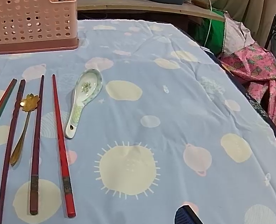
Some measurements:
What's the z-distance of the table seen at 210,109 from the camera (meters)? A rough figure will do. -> Its depth is about 0.32 meters.
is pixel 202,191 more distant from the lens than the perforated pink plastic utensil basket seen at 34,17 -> No
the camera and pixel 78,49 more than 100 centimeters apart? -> No
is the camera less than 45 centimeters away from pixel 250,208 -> Yes
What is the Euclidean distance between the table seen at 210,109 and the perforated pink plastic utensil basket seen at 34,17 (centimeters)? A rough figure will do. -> I get 36 centimeters.
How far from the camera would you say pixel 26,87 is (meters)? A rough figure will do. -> Pixel 26,87 sits about 0.31 meters away.
